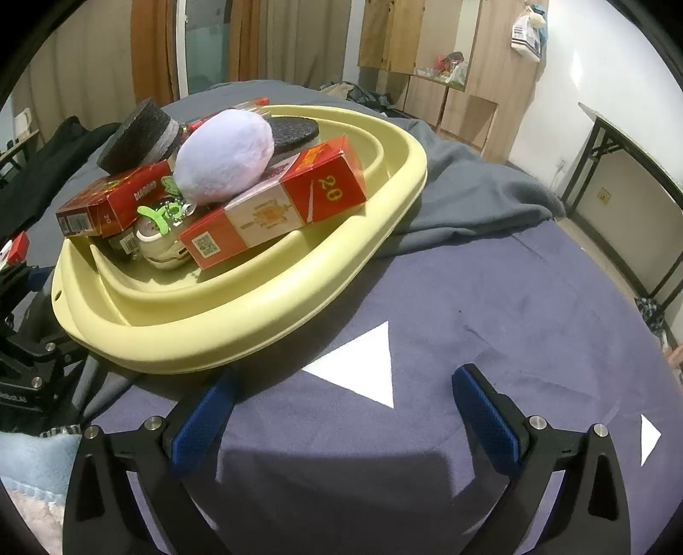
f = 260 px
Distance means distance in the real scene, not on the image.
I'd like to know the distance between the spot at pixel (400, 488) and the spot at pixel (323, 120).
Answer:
My estimate is 28.9 centimetres.
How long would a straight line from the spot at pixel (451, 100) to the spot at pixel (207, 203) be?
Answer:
Looks like 184.2 centimetres.
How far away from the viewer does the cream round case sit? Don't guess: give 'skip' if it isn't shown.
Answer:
The depth is 11.6 centimetres.
